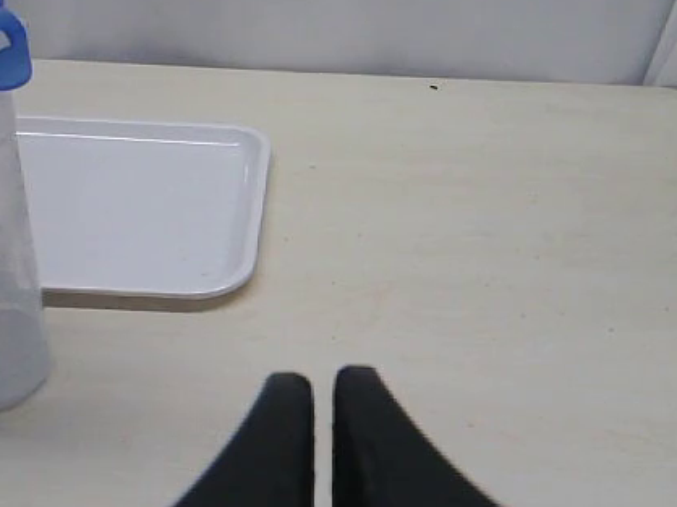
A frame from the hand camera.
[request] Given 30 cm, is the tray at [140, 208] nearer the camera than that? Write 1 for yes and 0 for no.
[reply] 0
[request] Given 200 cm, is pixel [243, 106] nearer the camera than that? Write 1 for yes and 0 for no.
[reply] 1
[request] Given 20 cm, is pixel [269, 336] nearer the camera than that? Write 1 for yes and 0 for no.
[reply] 0
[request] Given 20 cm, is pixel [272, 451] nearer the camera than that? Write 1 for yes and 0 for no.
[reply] 1
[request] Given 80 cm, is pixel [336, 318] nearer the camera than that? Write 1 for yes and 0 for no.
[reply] 1
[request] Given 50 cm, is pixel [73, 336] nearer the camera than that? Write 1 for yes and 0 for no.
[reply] 1
